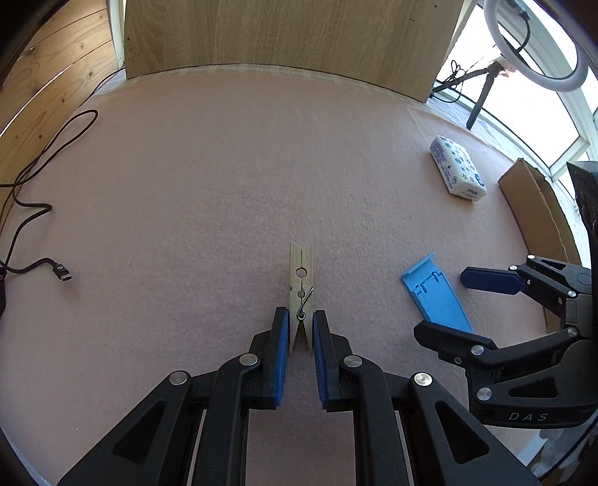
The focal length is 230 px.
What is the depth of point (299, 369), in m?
0.12
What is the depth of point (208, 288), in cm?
12.6
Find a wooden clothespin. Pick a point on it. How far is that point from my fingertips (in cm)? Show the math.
Where the fingertips would meet: pixel (299, 314), depth ~ 13.1 cm
Wooden clothespin: pixel (302, 306), depth ~ 12.1 cm
Forward = object depth - fingertip depth = 12.1 - 13.1 = -1.0 cm
Right of the fingertips ~ 0.1 cm
Down from the fingertips ~ -0.7 cm
Straight-line distance = sqrt(forward**2 + right**2 + down**2) = sqrt((-1.0)**2 + 0.1**2 + (-0.7)**2) = 1.2 cm
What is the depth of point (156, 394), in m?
0.05
